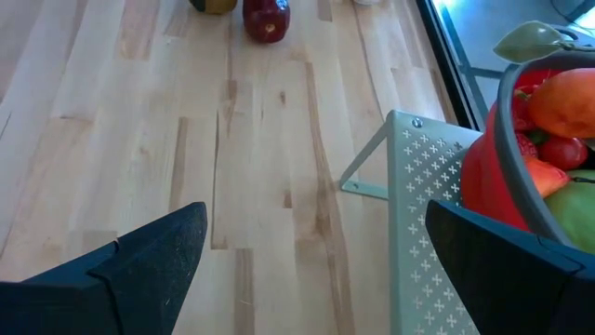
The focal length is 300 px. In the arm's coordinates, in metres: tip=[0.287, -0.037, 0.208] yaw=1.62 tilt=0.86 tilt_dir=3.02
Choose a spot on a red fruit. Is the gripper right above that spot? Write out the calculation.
Red fruit: at (562, 152)
Going straight down, the gripper lands at: (264, 287)
Offset right in the picture ≈ 0.162 m
Offset up in the picture ≈ 0.059 m
Picture right, in the arm's axes = (cos(yaw), sin(yaw)) = (cos(1.62), sin(1.62)) = (-0.049, 0.999)
Picture up, in the arm's axes = (-sin(yaw), cos(yaw)) = (-0.999, -0.049)
Move = offset right * picture right + offset up * picture up = 0.162 * (-0.049, 0.999) + 0.059 * (-0.999, -0.049) = (-0.067, 0.159) m
Goal = tip + move = (0.287, -0.037) + (-0.067, 0.159) = (0.220, 0.122) m
Length of the move = sqrt((-0.067)^2 + 0.159^2) = 0.173 m
Lined up (within 0.02 m)? 0.173 >= 0.02, so no
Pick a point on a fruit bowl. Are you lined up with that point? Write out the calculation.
Fruit bowl: at (507, 199)
Going straight down, the gripper lands at: (264, 287)
Offset right in the picture ≈ 0.114 m
Offset up in the picture ≈ 0.026 m
Picture right, in the arm's axes = (cos(yaw), sin(yaw)) = (cos(1.62), sin(1.62)) = (-0.049, 0.999)
Picture up, in the arm's axes = (-sin(yaw), cos(yaw)) = (-0.999, -0.049)
Move = offset right * picture right + offset up * picture up = 0.114 * (-0.049, 0.999) + 0.026 * (-0.999, -0.049) = (-0.032, 0.113) m
Goal = tip + move = (0.287, -0.037) + (-0.032, 0.113) = (0.255, 0.076) m
Length of the move = sqrt((-0.032)^2 + 0.113^2) = 0.117 m
Lined up (within 0.02 m)? 0.117 >= 0.02, so no
